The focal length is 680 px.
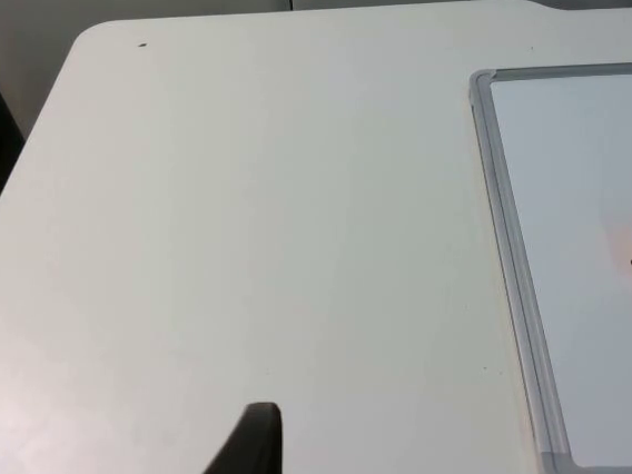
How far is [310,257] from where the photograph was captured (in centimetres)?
51.3

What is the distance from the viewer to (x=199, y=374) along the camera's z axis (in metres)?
0.451

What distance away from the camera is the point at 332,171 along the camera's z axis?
0.575 m

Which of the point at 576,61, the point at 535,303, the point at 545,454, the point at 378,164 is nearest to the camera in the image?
the point at 545,454

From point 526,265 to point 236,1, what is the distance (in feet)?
1.658

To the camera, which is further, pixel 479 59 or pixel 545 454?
pixel 479 59

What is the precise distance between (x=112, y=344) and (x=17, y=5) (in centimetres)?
56.0

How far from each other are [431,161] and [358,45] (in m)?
0.191

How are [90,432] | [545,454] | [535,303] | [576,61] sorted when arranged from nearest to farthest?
[545,454], [90,432], [535,303], [576,61]

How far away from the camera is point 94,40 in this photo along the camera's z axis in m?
0.749

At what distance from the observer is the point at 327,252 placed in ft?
1.691

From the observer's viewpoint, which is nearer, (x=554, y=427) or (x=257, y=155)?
(x=554, y=427)

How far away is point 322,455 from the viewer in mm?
408

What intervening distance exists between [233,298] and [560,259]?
0.235 meters

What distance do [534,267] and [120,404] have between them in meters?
0.297

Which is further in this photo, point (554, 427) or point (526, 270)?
point (526, 270)

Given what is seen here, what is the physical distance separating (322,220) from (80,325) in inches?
7.67

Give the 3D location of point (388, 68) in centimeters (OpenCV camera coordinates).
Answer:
(7.1, -16.4, 67.0)

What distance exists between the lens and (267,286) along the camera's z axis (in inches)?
19.57

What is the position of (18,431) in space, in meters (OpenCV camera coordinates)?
(-0.187, 0.122, 0.430)

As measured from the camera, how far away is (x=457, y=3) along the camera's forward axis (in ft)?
2.428

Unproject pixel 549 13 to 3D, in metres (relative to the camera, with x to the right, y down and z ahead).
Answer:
(0.239, -0.229, 0.713)

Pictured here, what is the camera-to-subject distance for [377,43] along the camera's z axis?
701 mm
